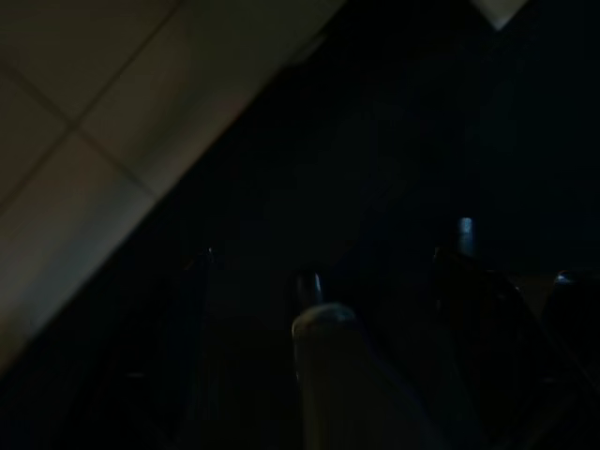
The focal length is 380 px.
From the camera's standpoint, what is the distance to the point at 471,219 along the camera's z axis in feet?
2.015

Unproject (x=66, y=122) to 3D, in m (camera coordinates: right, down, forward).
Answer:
(-0.380, -0.165, 0.612)

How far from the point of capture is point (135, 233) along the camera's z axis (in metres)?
0.615

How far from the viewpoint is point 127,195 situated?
61.3cm

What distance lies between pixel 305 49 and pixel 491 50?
0.291 metres

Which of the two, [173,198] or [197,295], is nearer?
[197,295]

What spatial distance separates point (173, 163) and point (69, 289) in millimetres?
262

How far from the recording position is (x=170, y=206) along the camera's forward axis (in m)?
0.614

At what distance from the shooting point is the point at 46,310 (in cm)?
61.0

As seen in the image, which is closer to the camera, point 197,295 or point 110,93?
point 197,295

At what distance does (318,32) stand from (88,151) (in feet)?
1.339

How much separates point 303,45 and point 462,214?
14.34 inches

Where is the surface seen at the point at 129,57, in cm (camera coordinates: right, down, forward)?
(-27.5, -26.6, 60.5)

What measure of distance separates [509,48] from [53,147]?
73.9 centimetres

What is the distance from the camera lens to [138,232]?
2.017 feet

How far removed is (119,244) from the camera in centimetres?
61.4

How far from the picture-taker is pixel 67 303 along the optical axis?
61.2 cm

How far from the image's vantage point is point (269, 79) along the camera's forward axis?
1.939 ft

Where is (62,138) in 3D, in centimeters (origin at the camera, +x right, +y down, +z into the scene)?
(-38.6, -13.9, 61.2)

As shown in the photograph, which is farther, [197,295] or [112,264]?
[112,264]

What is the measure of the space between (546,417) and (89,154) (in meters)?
0.685
